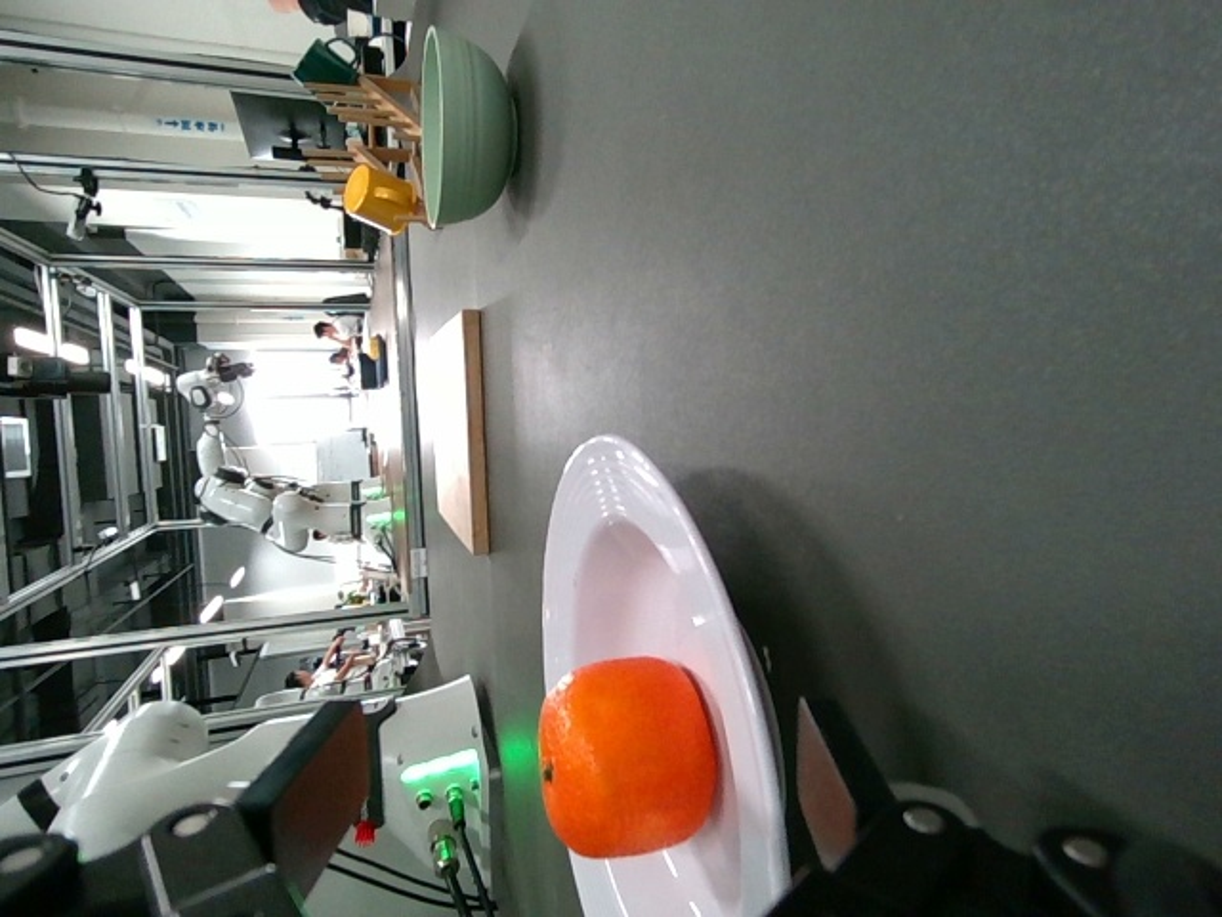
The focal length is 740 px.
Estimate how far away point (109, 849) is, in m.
0.61
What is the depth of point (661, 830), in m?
0.24
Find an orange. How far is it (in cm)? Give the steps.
Position in the image: (625, 734)
Endpoints: (617, 660), (638, 852)
Size in pixels = √((638 - 617)² + (852 - 660)²) = 193 px
Physical size ≈ 6.1 cm
Distance from the camera = focal length × physical size / size in pixels = 740 × 6.1 / 193 = 23.4 cm
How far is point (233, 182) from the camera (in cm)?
190.0
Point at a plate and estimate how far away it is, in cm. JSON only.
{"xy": [634, 587], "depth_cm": 30.4}
